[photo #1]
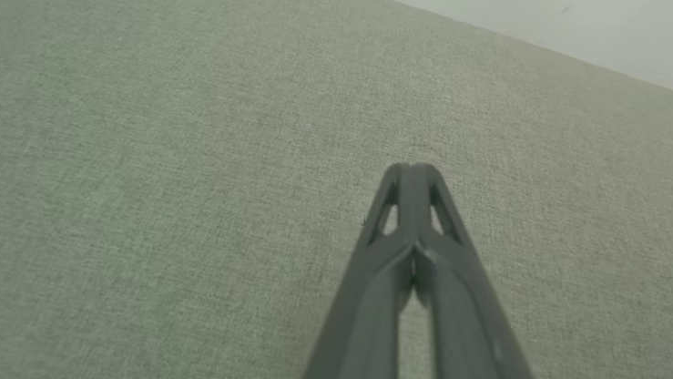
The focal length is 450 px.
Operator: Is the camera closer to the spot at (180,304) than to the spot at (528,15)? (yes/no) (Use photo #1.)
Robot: Yes.
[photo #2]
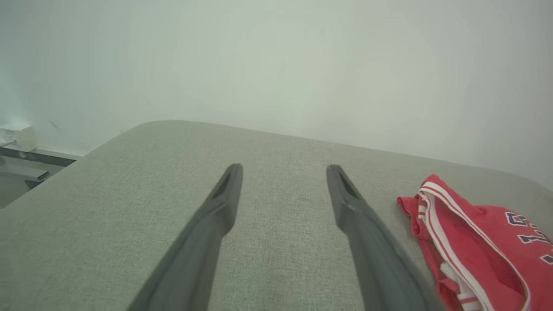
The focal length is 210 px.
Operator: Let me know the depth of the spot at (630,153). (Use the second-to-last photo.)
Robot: About 287 millimeters.
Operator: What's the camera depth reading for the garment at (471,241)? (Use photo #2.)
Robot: 235 millimeters or so.
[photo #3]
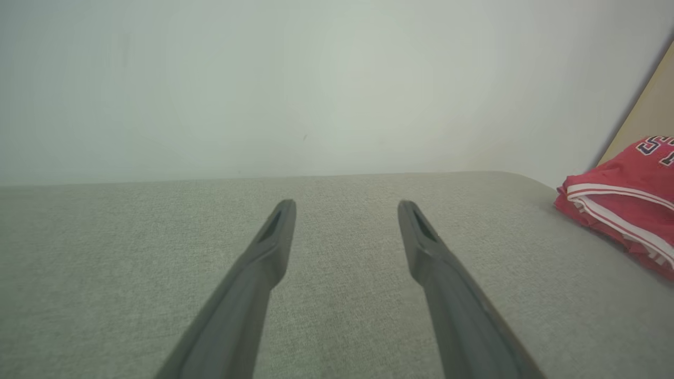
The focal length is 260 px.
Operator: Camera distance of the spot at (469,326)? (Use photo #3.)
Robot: I'd estimate 61 millimeters.
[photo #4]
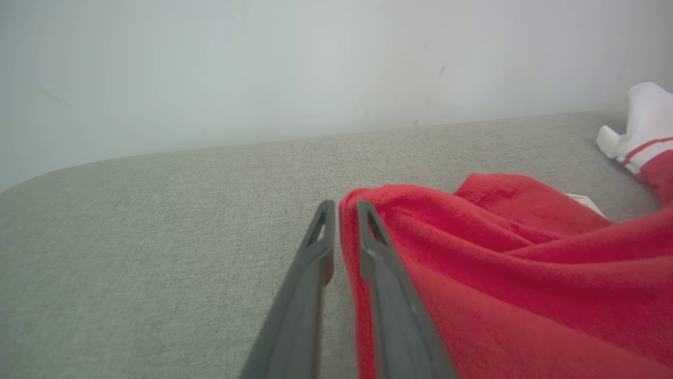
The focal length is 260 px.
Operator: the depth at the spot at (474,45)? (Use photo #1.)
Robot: It's roughly 367 millimeters from the lens.
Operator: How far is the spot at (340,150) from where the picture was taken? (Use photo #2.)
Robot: Approximately 452 millimeters.
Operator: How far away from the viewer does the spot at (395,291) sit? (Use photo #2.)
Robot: Somewhere near 55 millimeters.
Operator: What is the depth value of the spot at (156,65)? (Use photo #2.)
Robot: It's about 598 millimeters away.
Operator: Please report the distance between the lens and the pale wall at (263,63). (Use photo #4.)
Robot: Roughly 359 millimeters from the viewpoint.
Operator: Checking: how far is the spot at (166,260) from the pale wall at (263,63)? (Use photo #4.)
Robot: Estimated: 312 millimeters.
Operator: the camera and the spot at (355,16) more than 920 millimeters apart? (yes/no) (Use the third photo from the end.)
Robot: No.
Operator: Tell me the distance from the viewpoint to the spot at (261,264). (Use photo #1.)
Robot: Somewhere near 185 millimeters.
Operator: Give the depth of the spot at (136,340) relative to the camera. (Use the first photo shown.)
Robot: The camera is 161 millimeters from the spot at (136,340).
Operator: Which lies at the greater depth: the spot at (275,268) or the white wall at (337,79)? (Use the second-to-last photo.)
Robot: The white wall at (337,79) sits farther back.
